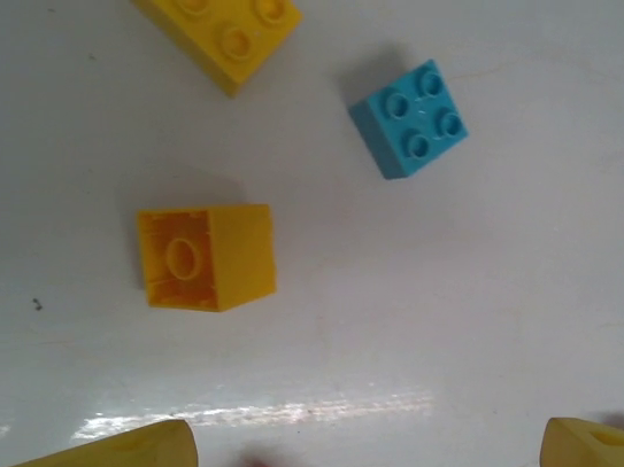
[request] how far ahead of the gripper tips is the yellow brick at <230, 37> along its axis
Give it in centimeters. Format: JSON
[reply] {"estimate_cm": 8.3}
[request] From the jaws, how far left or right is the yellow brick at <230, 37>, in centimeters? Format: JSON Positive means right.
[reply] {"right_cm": -4.1}
